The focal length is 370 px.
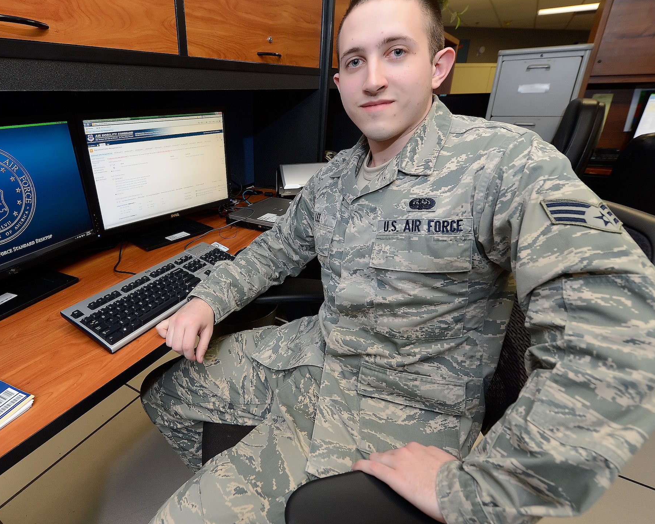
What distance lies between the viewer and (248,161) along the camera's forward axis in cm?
185

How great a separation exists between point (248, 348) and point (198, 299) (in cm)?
20

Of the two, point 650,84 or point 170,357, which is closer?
point 170,357

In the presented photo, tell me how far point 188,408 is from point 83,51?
80 centimetres

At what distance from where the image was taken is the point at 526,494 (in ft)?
1.50

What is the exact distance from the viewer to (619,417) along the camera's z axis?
0.43 metres

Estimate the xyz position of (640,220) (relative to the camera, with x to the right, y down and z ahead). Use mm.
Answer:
(485, -64, 558)

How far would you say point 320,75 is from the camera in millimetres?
1543

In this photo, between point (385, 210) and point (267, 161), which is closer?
point (385, 210)

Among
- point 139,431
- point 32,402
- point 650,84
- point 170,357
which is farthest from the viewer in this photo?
point 650,84

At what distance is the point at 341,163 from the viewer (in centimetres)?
98

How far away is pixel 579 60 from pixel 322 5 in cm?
177

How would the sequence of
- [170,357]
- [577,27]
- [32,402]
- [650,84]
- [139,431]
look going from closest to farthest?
[32,402]
[139,431]
[170,357]
[650,84]
[577,27]

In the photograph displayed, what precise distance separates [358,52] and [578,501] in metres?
0.83

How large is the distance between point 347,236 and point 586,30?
9.84 m

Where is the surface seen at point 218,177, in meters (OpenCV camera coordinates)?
(-0.41, -0.32, 1.39)

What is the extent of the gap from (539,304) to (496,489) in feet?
0.85

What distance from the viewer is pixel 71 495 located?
112 centimetres

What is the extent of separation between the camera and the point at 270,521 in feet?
2.06

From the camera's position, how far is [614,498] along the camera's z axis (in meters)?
1.14

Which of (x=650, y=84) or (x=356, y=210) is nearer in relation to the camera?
(x=356, y=210)

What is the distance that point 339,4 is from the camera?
1449mm

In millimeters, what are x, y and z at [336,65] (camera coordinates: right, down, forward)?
(39, -865, 1608)
